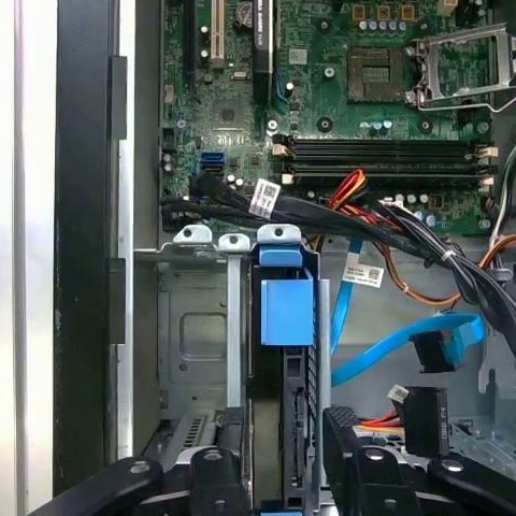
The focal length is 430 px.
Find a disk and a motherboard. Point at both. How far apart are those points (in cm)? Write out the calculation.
Disk: pixel (287, 323), depth ~ 17.0 cm
Motherboard: pixel (347, 96), depth ~ 31.4 cm
Difference in the image plane ~ 15.6 cm
Depth difference = 31.4 - 17.0 = 14.4 cm
Distance = sqrt(difference in the image plane**2 + depth difference**2) = sqrt(15.6**2 + 14.4**2) = 21.2 cm
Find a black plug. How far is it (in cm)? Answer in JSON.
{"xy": [423, 414], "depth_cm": 15.3}
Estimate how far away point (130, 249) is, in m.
0.16
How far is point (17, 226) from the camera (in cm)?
32.6
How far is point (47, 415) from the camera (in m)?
0.32
